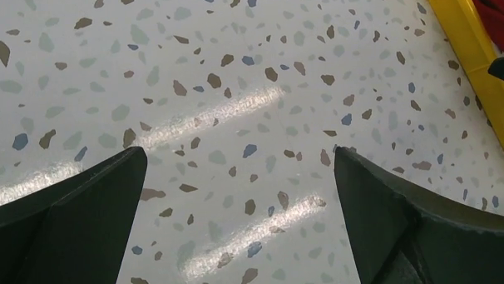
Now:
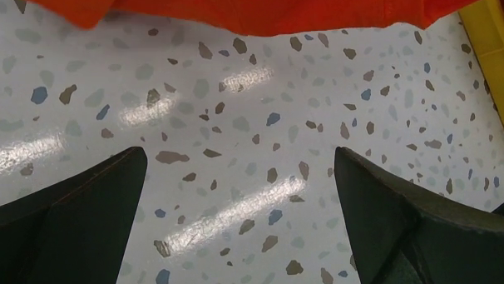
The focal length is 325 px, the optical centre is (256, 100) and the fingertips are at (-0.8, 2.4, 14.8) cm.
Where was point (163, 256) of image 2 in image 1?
out of view
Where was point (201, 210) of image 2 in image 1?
[178, 246]
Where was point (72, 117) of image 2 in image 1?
[51, 161]
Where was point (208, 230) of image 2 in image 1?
[185, 265]
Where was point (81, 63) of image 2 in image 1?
[59, 109]
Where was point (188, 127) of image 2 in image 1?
[164, 164]
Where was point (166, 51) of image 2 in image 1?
[142, 91]
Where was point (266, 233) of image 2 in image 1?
[245, 266]
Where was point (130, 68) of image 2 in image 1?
[107, 110]
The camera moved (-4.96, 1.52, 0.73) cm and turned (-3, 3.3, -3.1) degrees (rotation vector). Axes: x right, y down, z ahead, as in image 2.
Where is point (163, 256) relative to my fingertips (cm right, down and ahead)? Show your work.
Match in image 1: out of view, so can't triangulate
Depth by eye ~ 29.2 cm
Right of the camera ~ -8.5 cm
Down from the camera ~ 14.1 cm
Offset = (right, down, depth) - fingertips = (-8.5, 14.1, 29.2) - (-0.8, 2.4, 14.8) = (-7.7, 11.7, 14.4) cm
Is that point where the fingertips would close? no
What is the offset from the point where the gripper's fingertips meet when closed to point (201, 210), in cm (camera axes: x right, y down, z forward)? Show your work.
Match in image 1: (178, 246)
Lens distortion: small
Corrected for the turn = (178, 246) rotated by (3, -3.3, 3.1) degrees = (152, 223)
Shift in x = 152 - 201 = -49 px
Pixels from centre = 152 - 256 = -104 px
Depth = (focal length * move right - pixels from centre * move ahead) / shift = (325 * (-4.96) - (-104) * 0.73) / (-49) = (-1612 - (-75.92)) / (-49) = -1536.08 / (-49) = 31.3 cm
Right of the camera ~ -5.4 cm
Down from the camera ~ 10.7 cm
Offset = (right, down, depth) - fingertips = (-5.4, 10.7, 31.3) - (-0.8, 2.4, 14.8) = (-4.6, 8.3, 16.5) cm
Is that point where the fingertips would close? no
